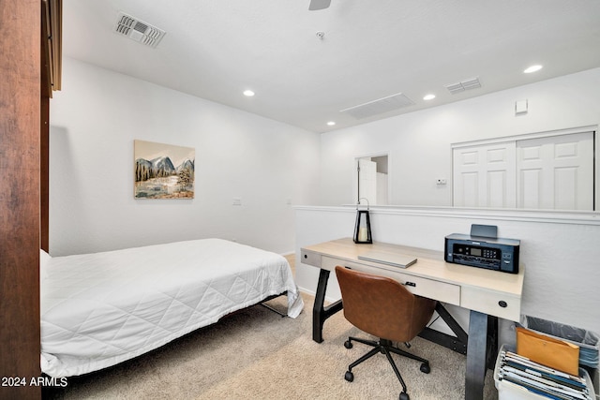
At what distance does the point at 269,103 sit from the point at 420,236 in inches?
118

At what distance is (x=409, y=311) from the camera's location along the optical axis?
141cm

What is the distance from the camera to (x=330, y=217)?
9.05ft

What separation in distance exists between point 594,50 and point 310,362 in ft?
13.0

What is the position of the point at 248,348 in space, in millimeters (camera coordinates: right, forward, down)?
(-390, 1918, 1137)

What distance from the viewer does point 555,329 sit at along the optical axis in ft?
5.28

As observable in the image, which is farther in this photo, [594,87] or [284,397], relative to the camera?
[594,87]

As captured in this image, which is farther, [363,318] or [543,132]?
[543,132]

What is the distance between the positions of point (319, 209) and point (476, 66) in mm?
2384

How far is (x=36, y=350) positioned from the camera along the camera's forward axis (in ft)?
3.72

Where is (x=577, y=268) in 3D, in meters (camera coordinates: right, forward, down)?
(1.69, 1.53, 0.42)

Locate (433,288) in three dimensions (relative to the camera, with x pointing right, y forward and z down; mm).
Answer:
(747, 1405, 498)

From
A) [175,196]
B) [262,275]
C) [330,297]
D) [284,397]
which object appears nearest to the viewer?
[284,397]

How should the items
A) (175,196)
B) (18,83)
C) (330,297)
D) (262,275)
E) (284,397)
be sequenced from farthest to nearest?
(175,196) → (330,297) → (262,275) → (284,397) → (18,83)

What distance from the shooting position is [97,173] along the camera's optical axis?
2908 mm

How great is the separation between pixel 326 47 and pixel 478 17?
1271mm

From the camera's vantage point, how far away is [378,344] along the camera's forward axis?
1775 millimetres

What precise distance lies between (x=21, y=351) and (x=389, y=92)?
13.4ft

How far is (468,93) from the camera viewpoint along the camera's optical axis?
352 centimetres

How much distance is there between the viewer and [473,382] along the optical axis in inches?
49.8

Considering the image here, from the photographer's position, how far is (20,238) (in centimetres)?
107

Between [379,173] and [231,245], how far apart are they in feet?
14.0

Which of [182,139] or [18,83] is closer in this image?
[18,83]
